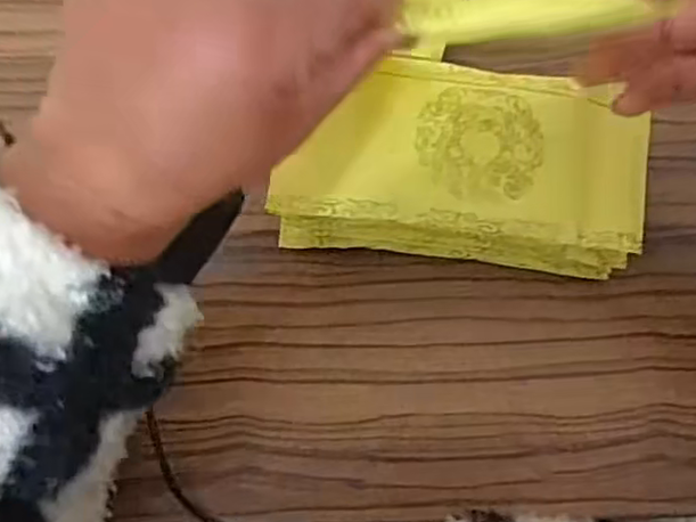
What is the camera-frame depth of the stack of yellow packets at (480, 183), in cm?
36.3
